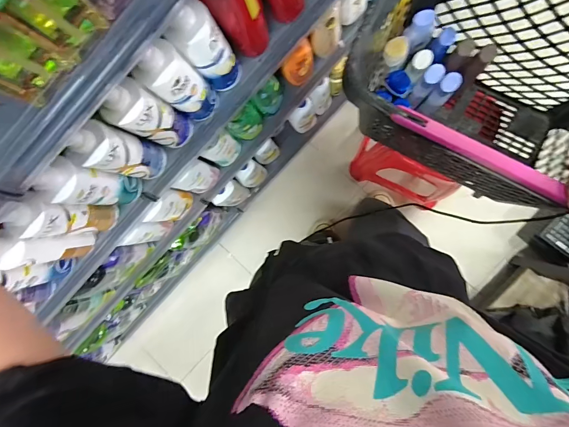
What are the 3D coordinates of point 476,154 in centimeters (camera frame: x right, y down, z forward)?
(30.2, -9.4, 52.5)

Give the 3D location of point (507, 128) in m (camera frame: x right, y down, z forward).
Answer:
(0.610, -0.236, 0.912)

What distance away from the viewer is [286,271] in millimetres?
475

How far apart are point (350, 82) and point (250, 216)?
928 mm

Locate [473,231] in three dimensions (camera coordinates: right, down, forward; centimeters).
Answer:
(71.5, 6.5, 127.5)

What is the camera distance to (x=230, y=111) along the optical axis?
746 mm

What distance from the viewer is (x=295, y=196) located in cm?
141.6

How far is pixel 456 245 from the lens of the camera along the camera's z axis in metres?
1.295

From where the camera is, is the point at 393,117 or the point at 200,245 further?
the point at 200,245

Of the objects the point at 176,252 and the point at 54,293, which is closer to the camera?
the point at 54,293

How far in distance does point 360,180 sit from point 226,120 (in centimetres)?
72.9

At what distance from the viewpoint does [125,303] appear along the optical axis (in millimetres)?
1163

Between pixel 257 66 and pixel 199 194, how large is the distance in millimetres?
465

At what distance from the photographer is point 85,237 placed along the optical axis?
0.668 m

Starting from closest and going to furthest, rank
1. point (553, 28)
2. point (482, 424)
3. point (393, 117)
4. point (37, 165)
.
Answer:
1. point (482, 424)
2. point (37, 165)
3. point (393, 117)
4. point (553, 28)

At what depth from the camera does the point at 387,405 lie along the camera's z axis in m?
0.238

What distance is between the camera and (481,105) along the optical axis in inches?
36.63

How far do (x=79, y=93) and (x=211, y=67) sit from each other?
266 mm

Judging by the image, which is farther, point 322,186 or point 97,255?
point 322,186

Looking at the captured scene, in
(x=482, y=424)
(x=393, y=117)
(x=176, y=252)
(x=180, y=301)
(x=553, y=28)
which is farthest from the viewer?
(x=180, y=301)

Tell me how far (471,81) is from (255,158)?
67.0 cm

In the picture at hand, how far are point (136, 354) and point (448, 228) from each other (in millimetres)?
1365

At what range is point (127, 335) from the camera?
136.7cm
